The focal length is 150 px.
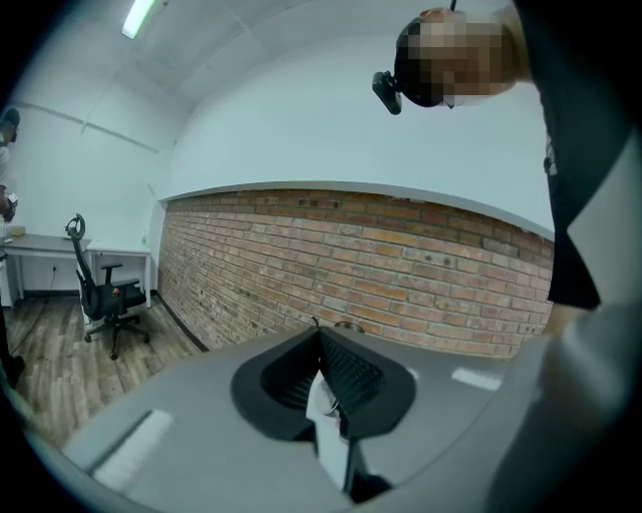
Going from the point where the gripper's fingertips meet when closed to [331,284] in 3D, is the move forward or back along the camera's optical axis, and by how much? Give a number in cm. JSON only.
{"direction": "forward", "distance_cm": 57.2}

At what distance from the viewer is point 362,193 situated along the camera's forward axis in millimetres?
652

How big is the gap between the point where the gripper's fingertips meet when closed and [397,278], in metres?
0.574

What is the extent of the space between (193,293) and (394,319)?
5.018ft

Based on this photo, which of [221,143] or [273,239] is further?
[221,143]

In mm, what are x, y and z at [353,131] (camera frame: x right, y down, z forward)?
(146, -528, 532)

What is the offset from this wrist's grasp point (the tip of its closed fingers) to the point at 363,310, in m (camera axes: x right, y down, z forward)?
(0.186, 0.186, 0.515)

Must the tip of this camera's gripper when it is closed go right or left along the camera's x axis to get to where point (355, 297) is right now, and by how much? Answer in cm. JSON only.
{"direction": "right", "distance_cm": 15.1}

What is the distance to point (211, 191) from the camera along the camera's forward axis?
945 mm

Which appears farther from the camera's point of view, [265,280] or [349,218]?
[265,280]

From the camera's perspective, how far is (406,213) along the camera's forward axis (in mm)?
582

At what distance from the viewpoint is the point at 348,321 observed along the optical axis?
64.4 centimetres

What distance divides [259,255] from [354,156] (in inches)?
27.33

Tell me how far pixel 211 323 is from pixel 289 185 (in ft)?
3.814

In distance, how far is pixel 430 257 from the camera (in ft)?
1.774

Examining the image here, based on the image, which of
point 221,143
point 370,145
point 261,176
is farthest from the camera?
point 221,143

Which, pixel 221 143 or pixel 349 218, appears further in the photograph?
pixel 221 143

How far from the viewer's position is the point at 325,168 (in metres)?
0.569

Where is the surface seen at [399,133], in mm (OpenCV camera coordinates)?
(321, -487, 465)

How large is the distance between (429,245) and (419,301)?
232 millimetres

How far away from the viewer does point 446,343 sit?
1.586 feet

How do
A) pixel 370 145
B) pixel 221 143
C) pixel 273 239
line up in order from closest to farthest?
pixel 370 145
pixel 273 239
pixel 221 143

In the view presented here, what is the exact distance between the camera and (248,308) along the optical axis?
84.7 centimetres

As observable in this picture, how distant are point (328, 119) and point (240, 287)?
1.045 meters

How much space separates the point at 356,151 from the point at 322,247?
1.446 feet

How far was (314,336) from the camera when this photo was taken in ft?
0.322

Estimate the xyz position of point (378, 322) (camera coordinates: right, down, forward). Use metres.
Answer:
(0.256, 0.289, 0.598)
